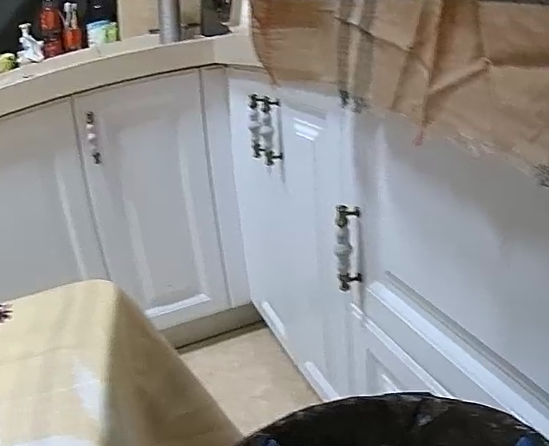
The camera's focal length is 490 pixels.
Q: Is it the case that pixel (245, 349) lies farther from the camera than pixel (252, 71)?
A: Yes
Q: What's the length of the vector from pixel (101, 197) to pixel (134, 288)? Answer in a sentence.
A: The distance from pixel (101, 197) to pixel (134, 288) is 25.2cm.
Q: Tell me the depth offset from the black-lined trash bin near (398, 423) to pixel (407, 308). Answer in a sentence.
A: The range offset of pixel (407, 308) beyond the black-lined trash bin near (398, 423) is 23.0cm.
